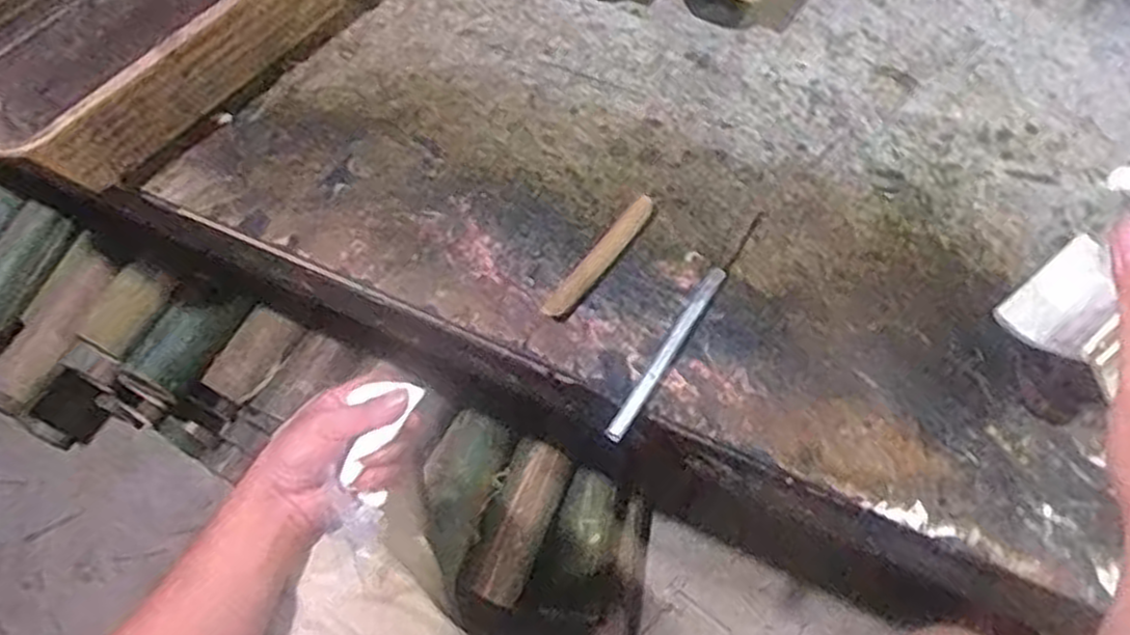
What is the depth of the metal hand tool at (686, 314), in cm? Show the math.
Edge pixels: (757, 214), (612, 442)
Real span across the view ≈ 21.7 cm
Apparent span = √((757 − 612)² + (442 − 214)²) = 270 px
Focal length ≈ 830 px
Depth = focal length × real span ÷ apparent span = 830 × 21.7 ÷ 270 = 66.7 cm
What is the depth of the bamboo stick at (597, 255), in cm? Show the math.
Edge pixels: (652, 199), (547, 317)
Real span across the view ≈ 13.3 cm
Apparent span = √((652 − 547)² + (317 − 199)²) = 158 px
Depth = focal length × real span ÷ apparent span = 830 × 13.3 ÷ 158 = 69.9 cm
